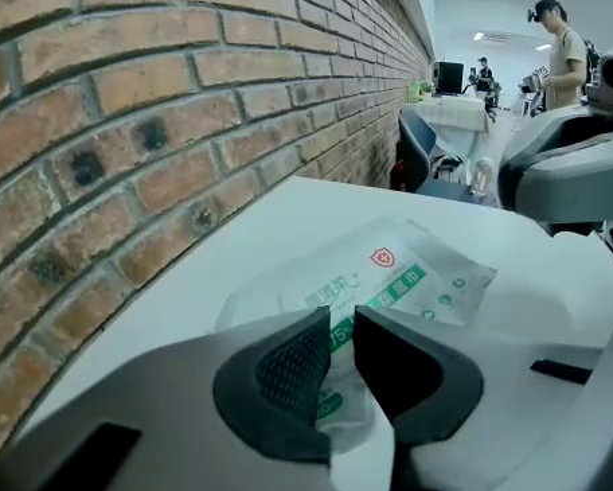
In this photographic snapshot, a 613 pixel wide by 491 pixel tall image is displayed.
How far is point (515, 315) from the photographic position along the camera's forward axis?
0.411 feet

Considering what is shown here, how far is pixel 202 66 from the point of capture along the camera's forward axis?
0.189 metres

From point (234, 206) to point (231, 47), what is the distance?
0.783ft

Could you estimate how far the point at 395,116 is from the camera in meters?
1.045

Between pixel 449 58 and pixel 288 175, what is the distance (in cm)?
510.8

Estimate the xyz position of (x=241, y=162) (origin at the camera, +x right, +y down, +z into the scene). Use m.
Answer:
(-0.105, -0.127, 0.297)

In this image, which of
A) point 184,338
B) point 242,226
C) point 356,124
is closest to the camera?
point 184,338

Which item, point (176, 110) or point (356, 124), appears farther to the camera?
point (356, 124)

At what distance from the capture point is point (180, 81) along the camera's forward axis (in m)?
0.179

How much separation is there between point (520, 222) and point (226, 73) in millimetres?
473

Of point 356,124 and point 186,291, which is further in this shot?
point 356,124

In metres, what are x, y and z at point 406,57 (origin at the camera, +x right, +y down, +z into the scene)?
(0.724, -1.412, 1.016)

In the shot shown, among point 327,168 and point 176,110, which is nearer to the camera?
point 176,110

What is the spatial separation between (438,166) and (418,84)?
2.603 feet

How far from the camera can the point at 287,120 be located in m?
0.345

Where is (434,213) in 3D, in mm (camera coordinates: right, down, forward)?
(177, -41, 245)

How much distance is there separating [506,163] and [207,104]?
31.1 cm

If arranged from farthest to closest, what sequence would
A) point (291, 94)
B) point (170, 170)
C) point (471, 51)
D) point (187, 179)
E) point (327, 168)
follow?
point (471, 51) > point (327, 168) > point (291, 94) > point (187, 179) > point (170, 170)

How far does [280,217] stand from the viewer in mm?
298

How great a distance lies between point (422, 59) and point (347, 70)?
2718mm

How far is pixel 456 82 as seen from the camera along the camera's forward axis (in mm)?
1915

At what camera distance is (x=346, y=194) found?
12.46 inches

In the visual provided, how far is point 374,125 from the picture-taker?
0.749 m
